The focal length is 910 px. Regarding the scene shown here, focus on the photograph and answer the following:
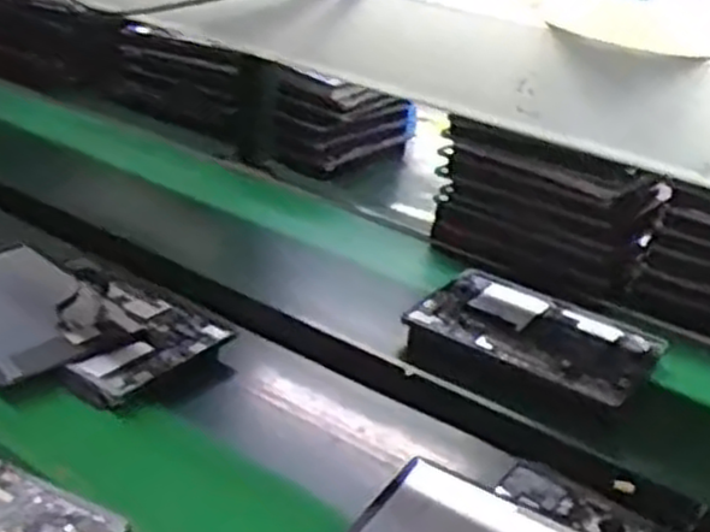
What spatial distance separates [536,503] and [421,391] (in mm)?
222

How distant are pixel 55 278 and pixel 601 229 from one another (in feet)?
2.160

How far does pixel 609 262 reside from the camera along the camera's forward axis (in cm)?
113.3

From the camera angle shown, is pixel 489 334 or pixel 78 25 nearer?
pixel 489 334

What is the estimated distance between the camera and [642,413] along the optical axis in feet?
3.019

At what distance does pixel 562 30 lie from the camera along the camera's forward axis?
37.5 cm

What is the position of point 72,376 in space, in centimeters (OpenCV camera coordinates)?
(-27.3, 10.6, 87.9)

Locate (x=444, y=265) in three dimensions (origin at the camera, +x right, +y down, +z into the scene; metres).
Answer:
(0.122, -0.001, 1.238)

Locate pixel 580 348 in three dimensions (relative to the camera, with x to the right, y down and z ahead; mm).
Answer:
(247, 90, 998)

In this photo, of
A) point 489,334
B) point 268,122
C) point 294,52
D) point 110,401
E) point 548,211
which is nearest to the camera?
point 294,52

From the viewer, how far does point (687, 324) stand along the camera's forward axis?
109.6 cm

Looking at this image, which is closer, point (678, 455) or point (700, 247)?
point (678, 455)

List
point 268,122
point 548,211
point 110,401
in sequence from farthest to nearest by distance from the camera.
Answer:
point 268,122
point 548,211
point 110,401

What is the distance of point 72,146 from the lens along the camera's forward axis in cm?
158.8

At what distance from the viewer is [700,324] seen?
1.086 m

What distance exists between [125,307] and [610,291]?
586 millimetres

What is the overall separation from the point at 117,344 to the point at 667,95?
0.704m

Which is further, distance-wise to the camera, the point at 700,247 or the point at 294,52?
the point at 700,247

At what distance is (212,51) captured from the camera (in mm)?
1631

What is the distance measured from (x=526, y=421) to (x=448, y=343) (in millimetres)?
127

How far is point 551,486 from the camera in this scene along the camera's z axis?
0.782 m

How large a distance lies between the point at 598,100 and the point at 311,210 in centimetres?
106.7

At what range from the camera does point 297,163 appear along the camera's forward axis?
146.1cm
